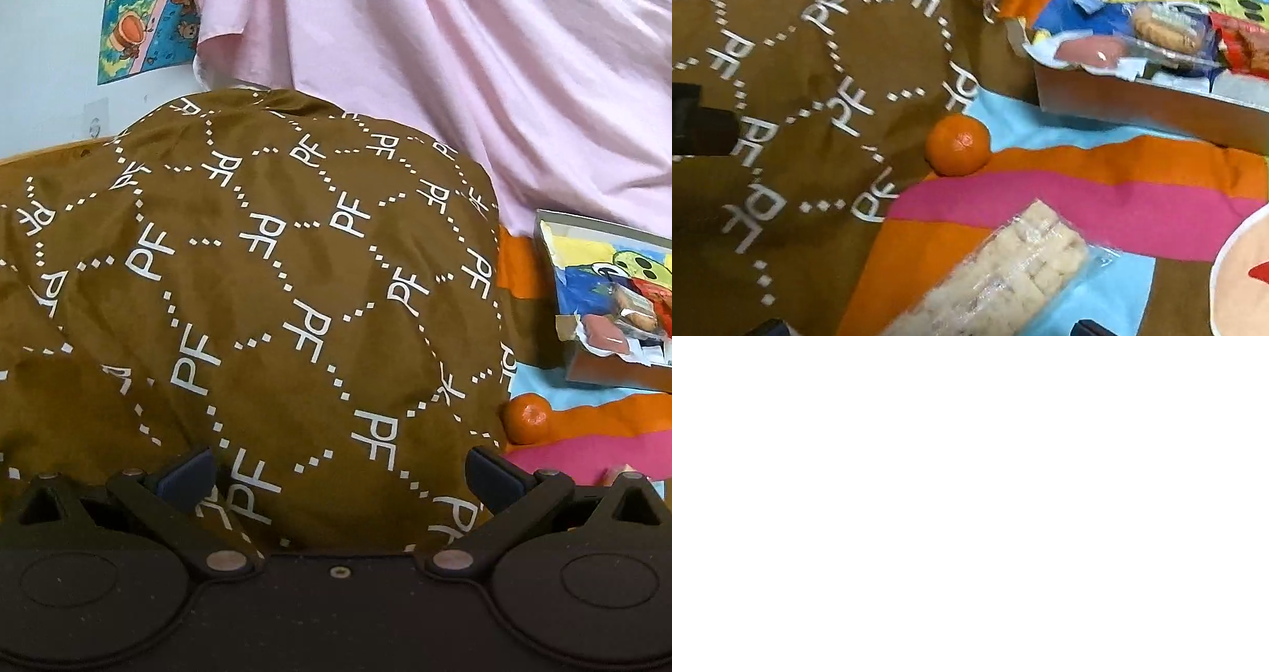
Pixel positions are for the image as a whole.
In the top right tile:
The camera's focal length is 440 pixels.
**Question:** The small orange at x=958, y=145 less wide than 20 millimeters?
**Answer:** no

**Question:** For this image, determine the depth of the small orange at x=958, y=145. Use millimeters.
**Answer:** Roughly 236 millimeters from the viewpoint.

